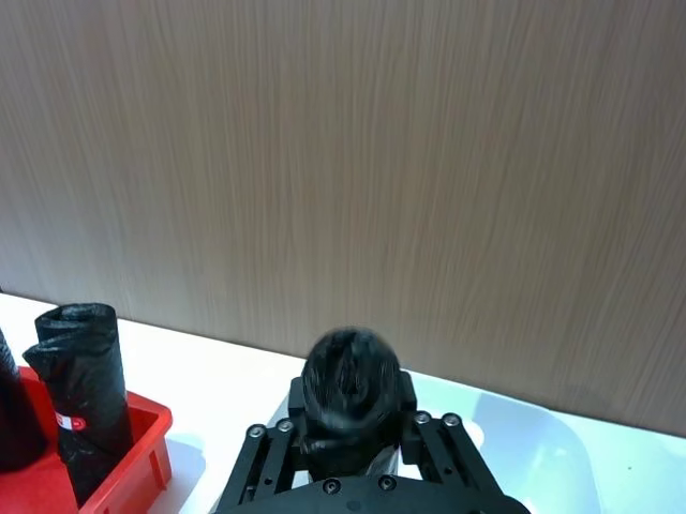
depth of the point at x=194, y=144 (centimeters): 40.1
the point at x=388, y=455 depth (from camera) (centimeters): 13.9
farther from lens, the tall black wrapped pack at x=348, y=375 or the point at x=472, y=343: point at x=472, y=343
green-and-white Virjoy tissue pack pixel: not visible
